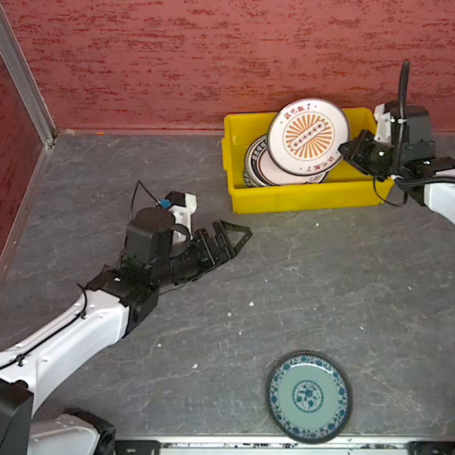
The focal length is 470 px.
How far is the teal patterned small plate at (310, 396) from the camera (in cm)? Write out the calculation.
Endpoints: (268, 396), (352, 396)
Real span ≈ 14.7 cm
Span in the image = 352 - 268 = 84 px
Distance = focal length * real span / span in the image = 470 * 14.7 / 84 = 82.2 cm
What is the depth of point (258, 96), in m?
1.191
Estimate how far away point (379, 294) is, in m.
0.958
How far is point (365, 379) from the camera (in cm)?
84.7
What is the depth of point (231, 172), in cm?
103.8
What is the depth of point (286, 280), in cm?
97.7
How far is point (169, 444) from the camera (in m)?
0.787
